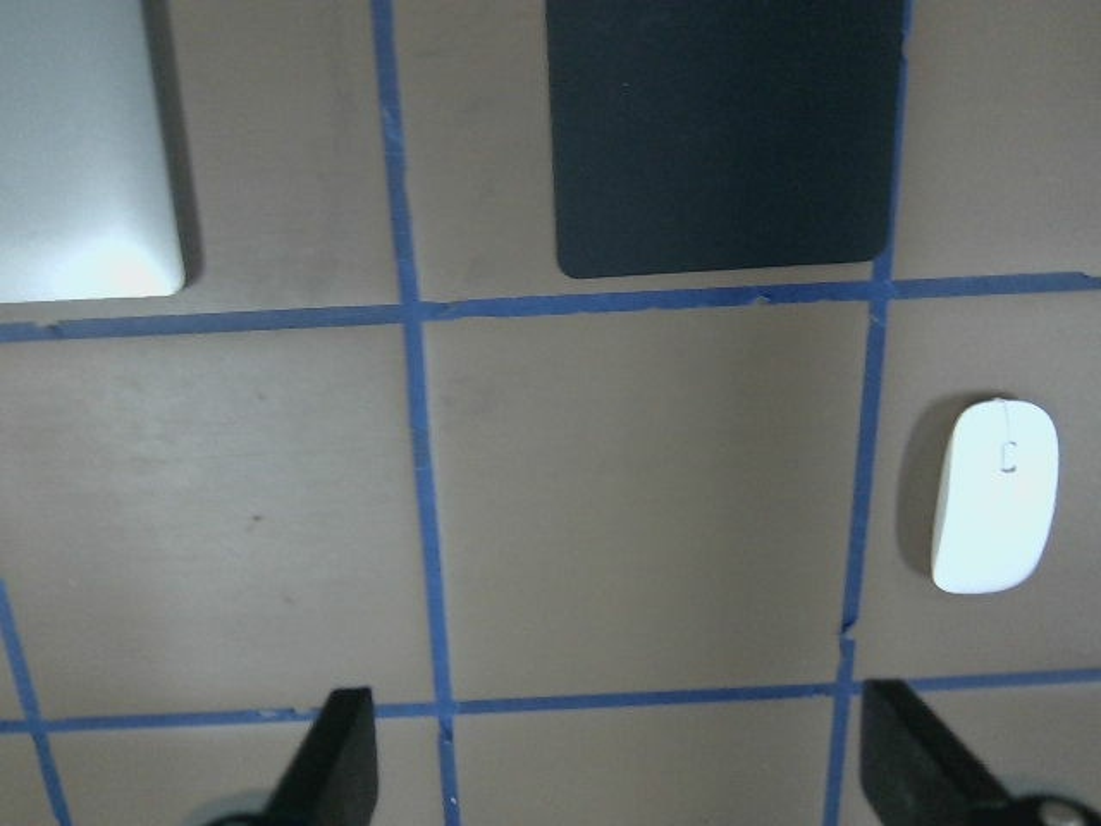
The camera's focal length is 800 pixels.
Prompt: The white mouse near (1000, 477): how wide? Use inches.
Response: 2.3 in.

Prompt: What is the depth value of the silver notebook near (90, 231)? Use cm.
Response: 34.7 cm.

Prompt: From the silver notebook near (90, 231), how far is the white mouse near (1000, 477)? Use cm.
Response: 43.5 cm.

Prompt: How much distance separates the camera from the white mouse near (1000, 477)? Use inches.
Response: 15.3 in.

